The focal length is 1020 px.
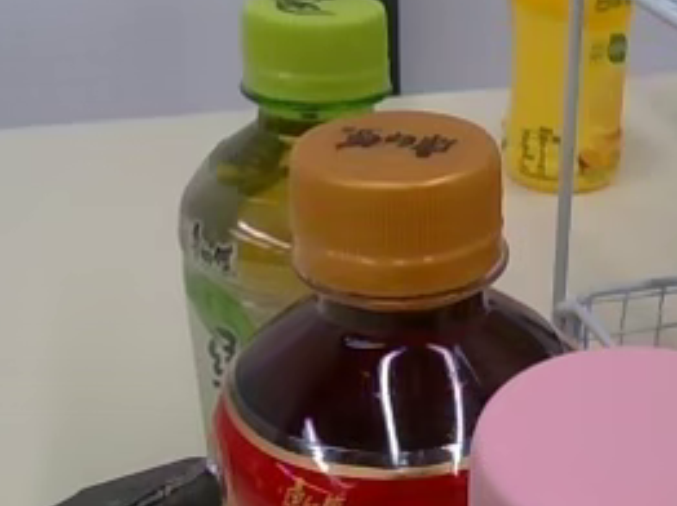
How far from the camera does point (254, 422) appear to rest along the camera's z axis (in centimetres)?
15.1

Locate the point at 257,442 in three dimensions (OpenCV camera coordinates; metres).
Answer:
(-0.012, 0.028, 0.149)

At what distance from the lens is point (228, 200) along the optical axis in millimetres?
224

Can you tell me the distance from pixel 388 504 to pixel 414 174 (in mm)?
46

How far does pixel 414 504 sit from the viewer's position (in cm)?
14.0

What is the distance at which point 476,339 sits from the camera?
15.3 centimetres

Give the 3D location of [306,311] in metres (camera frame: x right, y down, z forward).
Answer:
(-0.005, 0.009, 0.162)

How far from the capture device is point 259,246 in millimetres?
220

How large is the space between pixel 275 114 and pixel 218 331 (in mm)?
52

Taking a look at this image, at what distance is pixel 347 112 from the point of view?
21.8cm

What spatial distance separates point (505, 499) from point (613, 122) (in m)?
0.460

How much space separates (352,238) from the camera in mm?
142

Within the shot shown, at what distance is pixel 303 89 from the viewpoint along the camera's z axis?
214 mm

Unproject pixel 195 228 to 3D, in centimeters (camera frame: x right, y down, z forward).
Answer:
(-3.1, -0.5, 23.2)

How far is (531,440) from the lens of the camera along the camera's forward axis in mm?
82
